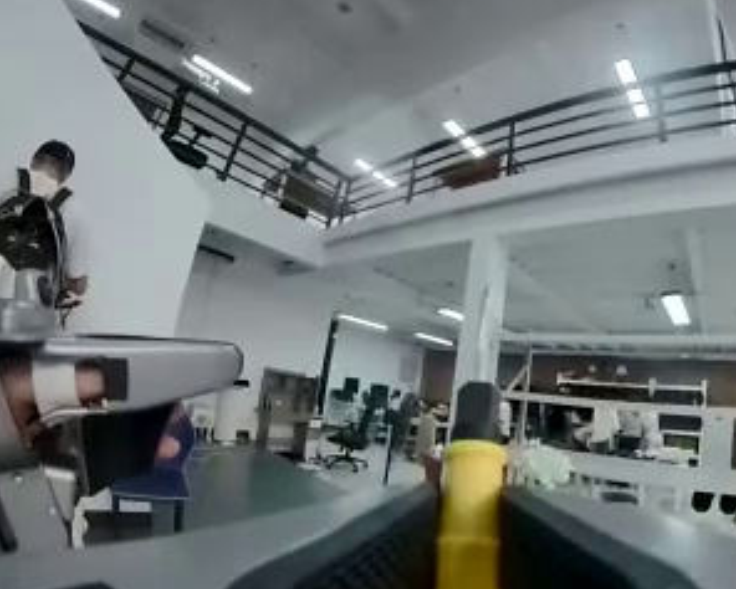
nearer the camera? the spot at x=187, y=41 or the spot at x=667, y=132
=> The spot at x=667, y=132
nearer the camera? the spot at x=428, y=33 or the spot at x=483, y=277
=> The spot at x=483, y=277
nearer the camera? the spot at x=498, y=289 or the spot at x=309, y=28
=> The spot at x=498, y=289
